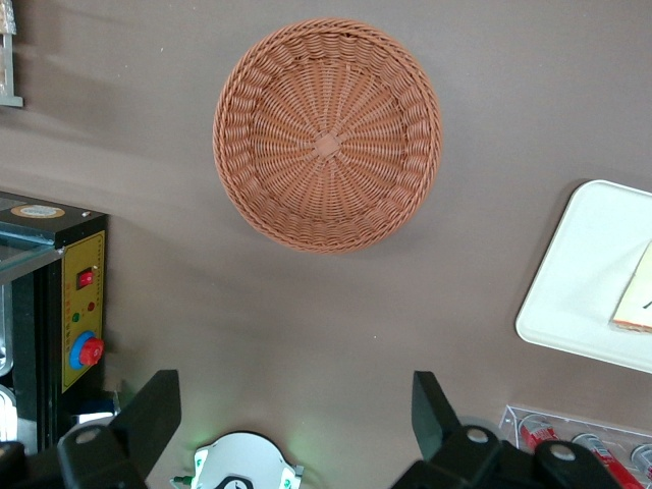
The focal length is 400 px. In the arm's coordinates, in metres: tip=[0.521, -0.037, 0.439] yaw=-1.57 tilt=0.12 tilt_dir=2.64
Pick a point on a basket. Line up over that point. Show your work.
Basket: at (328, 134)
Going straight down, the gripper lands at: (335, 207)
Offset right in the image ~ -0.009 m
Offset up in the image ~ 0.101 m
Image right, in the arm's axes = (cos(yaw), sin(yaw)) = (cos(-1.57), sin(-1.57)) = (0.001, -1.000)
Image up, in the arm's axes = (-sin(yaw), cos(yaw)) = (1.000, 0.001)
Move = offset right * image right + offset up * image up = -0.009 * (0.001, -1.000) + 0.101 * (1.000, 0.001) = (0.101, 0.009) m
New position = tip + move = (0.521, -0.037) + (0.101, 0.009) = (0.622, -0.028) m
Length of the move = sqrt(0.101**2 + 0.009**2) = 0.101 m
Lined up already (within 0.02 m)? 0.101 >= 0.02, so no
